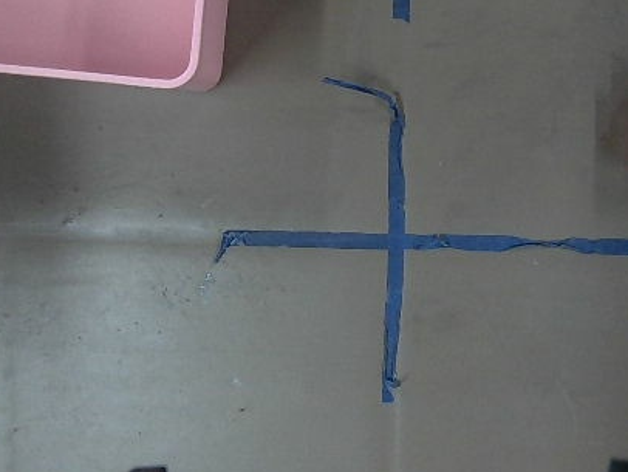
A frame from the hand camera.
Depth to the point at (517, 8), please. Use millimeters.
Estimated at 428 millimeters.
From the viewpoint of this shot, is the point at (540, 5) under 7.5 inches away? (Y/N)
N
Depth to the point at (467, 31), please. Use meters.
Around 0.431 meters.
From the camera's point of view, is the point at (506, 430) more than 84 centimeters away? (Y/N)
N
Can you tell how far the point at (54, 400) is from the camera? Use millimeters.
About 468 millimeters.
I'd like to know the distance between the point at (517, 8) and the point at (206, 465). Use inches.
Estimated: 13.6 inches.
